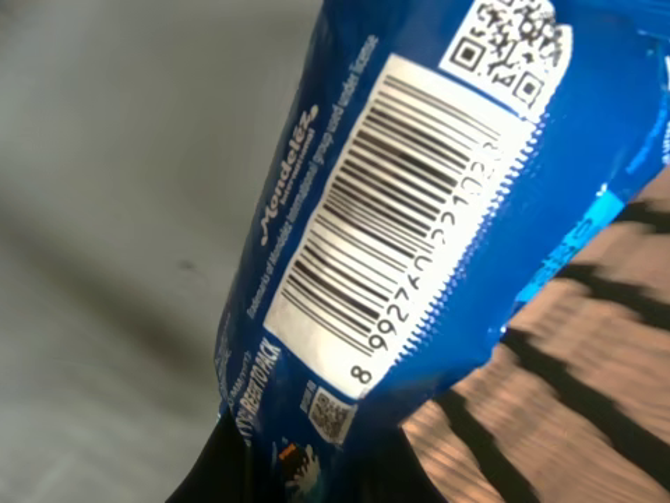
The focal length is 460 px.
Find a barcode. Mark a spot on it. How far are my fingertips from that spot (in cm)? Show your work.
Where the fingertips would meet: pixel (296, 413), depth: about 9.5 cm
Barcode: pixel (430, 147), depth: about 5.1 cm
Forward = object depth - fingertip depth = 5.1 - 9.5 = -4.4 cm
Right of the fingertips: about 1.5 cm
Down from the fingertips: about -4.5 cm
Distance = sqrt(forward^2 + right^2 + down^2) = sqrt((-4.4)^2 + 1.5^2 + (-4.5)^2) = 6.5 cm
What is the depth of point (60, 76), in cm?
19.5
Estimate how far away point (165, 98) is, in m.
0.202
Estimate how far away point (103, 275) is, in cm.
21.5
